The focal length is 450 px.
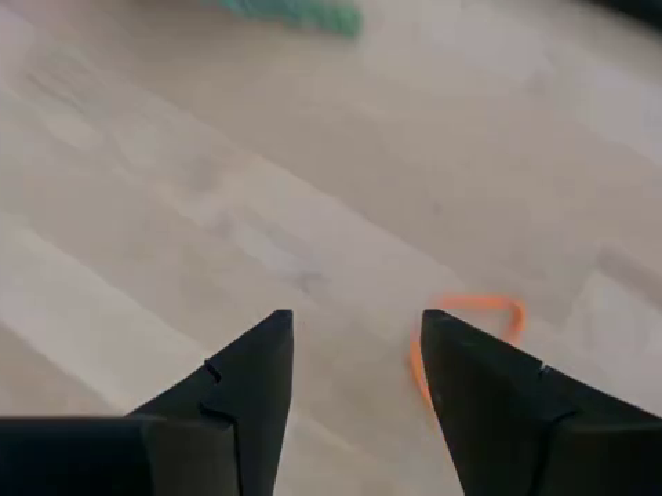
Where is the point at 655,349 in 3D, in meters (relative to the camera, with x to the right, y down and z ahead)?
(0.148, 0.046, 0.207)

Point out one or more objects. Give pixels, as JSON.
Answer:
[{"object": "orange rubber band", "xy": [486, 302]}]

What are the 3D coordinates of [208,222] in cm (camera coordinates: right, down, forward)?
(-6.2, -1.3, 22.4)

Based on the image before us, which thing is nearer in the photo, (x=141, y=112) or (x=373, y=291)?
(x=373, y=291)

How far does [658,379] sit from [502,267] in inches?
3.28

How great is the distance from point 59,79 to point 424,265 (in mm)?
223

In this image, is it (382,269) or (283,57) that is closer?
(382,269)

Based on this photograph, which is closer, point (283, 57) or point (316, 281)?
point (316, 281)

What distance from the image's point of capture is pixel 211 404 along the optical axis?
0.198 feet

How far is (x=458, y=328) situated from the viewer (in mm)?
94

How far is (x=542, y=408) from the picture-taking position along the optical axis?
0.062m

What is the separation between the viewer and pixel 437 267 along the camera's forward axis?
21.7cm

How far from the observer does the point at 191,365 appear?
211mm

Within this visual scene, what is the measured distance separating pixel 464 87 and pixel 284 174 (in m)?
0.103

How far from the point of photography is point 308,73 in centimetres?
23.7

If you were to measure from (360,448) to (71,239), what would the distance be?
178 millimetres

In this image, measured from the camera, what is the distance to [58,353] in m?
0.214

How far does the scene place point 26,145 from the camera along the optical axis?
234 mm
